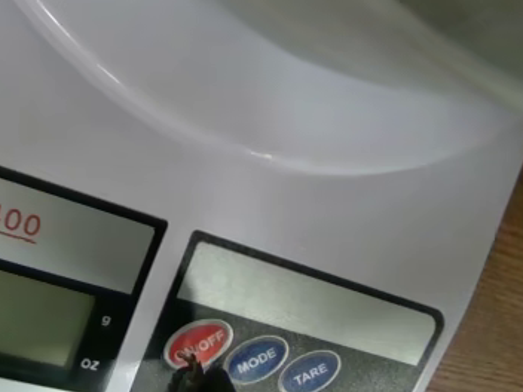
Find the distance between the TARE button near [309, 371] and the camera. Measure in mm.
114 mm.
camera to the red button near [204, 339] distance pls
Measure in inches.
4.2 in.
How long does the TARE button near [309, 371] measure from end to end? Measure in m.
0.015 m.
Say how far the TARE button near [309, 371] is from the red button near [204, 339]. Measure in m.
0.028 m.
